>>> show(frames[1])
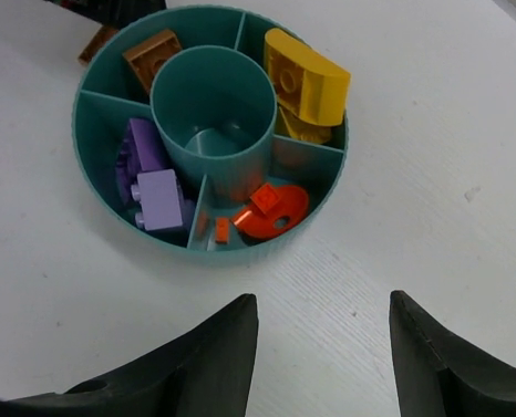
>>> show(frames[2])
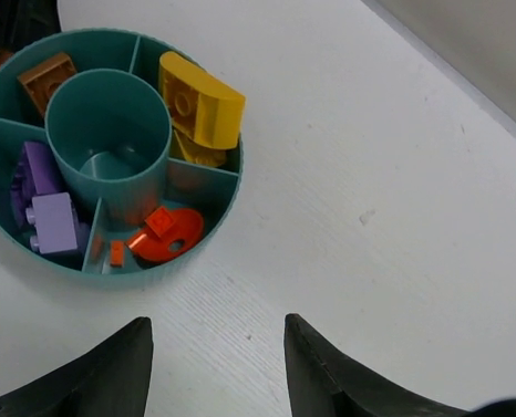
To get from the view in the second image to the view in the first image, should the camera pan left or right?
left
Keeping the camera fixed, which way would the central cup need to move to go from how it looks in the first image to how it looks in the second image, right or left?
left
